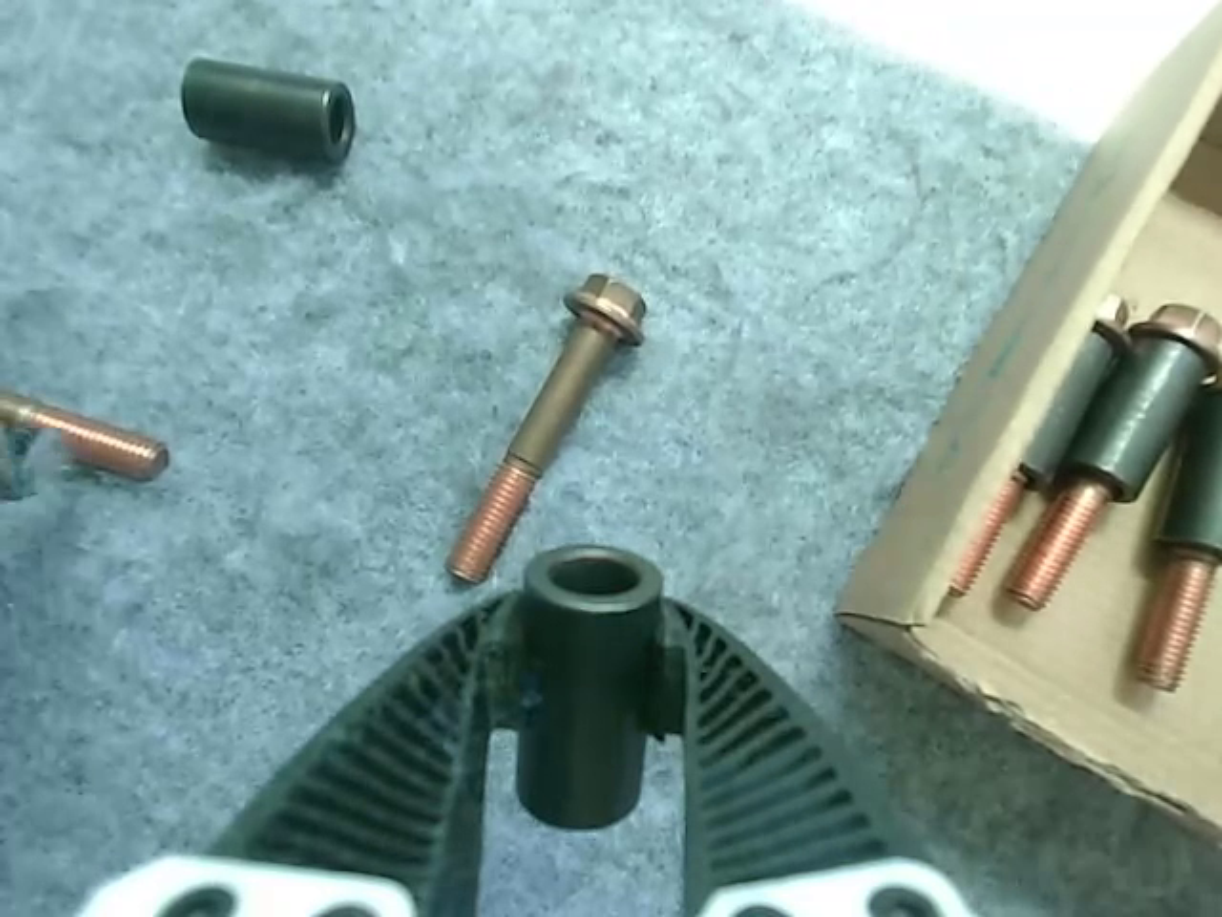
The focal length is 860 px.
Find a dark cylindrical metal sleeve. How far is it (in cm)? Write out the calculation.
Pixel: (277, 113)
Endpoints: (261, 150), (274, 71)
Span in the image = √((274 − 261)² + (150 − 71)²) = 80 px
Physical span ≈ 1.8 cm
Distance = focal length × physical span ÷ span in the image = 860 × 1.8 ÷ 80 = 19.4 cm
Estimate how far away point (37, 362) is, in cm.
20.2
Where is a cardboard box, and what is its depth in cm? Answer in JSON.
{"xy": [1135, 234], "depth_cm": 15.7}
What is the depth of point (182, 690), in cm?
19.2
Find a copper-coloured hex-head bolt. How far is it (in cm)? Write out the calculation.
Pixel: (608, 310)
Endpoints: (492, 566), (621, 281)
Span in the image = √((621 − 492)² + (566 − 281)²) = 313 px
Physical span ≈ 7.1 cm
Distance = focal length × physical span ÷ span in the image = 860 × 7.1 ÷ 313 = 19.5 cm
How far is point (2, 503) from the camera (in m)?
0.197
